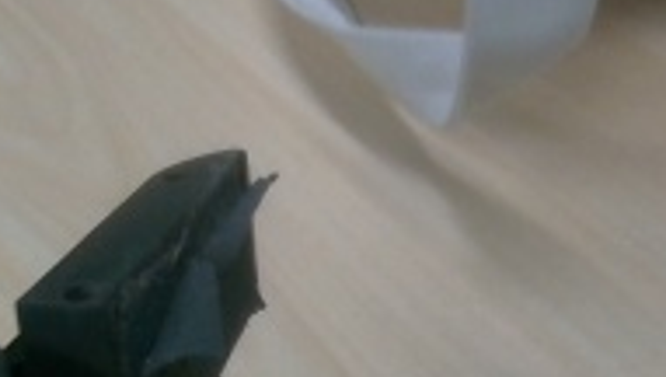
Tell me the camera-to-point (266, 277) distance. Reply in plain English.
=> Looks like 17.5 centimeters.
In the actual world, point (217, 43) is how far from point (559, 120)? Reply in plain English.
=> Best guess: 9.8 centimeters.
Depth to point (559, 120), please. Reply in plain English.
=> That's 18.6 centimeters.
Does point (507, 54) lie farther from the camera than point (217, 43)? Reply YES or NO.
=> NO
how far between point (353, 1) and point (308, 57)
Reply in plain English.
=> It comes to 2.4 centimeters.
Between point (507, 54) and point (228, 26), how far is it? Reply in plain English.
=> Straight line: 10.8 centimeters.
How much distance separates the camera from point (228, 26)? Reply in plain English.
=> I'd say 22.3 centimeters.
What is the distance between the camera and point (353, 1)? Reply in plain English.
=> Maybe 22.1 centimeters.
